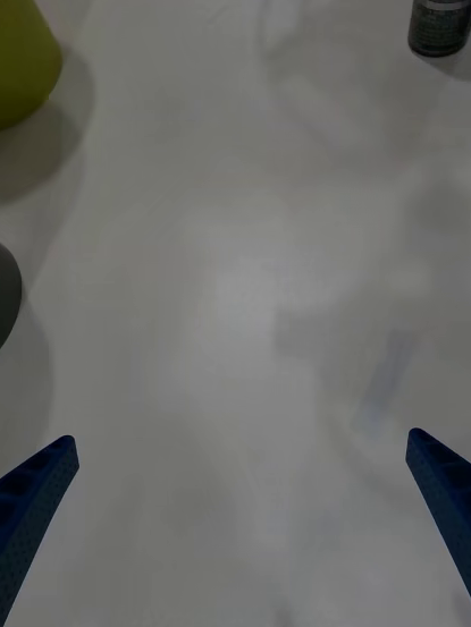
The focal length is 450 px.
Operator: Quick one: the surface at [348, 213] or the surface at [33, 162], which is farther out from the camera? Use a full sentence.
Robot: Looking at the surface at [33, 162] and the surface at [348, 213], the one further back is the surface at [33, 162].
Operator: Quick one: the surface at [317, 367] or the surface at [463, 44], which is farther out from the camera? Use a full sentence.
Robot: Looking at the surface at [463, 44] and the surface at [317, 367], the one further back is the surface at [463, 44].
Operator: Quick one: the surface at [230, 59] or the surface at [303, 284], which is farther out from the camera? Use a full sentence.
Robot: Looking at the surface at [303, 284] and the surface at [230, 59], the one further back is the surface at [230, 59].
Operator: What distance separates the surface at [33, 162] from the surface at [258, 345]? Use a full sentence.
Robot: The estimated distance from the surface at [258, 345] to the surface at [33, 162] is 32.9 centimetres.
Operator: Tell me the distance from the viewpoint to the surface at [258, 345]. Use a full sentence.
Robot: The depth of the surface at [258, 345] is 35.8 centimetres.
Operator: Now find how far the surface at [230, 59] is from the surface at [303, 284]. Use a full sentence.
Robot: Measured point to point, the surface at [303, 284] and the surface at [230, 59] are 26.8 centimetres apart.
